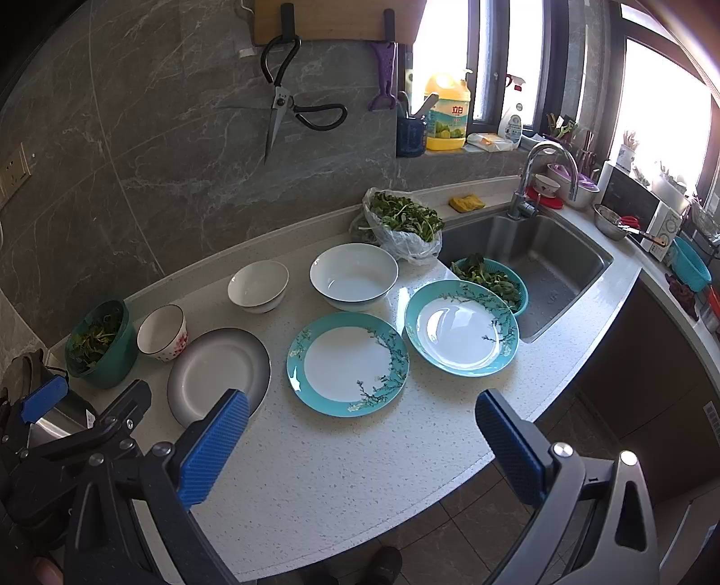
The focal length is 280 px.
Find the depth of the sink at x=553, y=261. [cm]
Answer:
The camera is 96.5 cm from the sink at x=553, y=261.
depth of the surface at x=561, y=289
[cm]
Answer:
Looks like 91.3 cm.
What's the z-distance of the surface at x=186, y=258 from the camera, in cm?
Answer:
It's 51.2 cm away.
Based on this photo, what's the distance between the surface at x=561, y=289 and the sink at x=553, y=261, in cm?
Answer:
Around 13.7 cm.
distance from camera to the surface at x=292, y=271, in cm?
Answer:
Its depth is about 59.6 cm.
